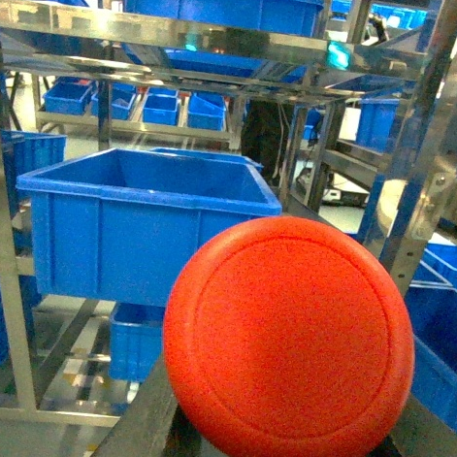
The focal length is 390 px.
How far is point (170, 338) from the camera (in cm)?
6.5
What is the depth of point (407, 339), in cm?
6.5
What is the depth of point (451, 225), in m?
0.716
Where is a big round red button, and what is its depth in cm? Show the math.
Position in the image: (288, 341)
Opposite edges: (163, 336), (412, 336)
Size in pixels = 412 - 163 = 249 px
True size: about 4.2 cm
Depth = focal length * true size / size in pixels = 390 * 4.2 / 249 = 6.6 cm
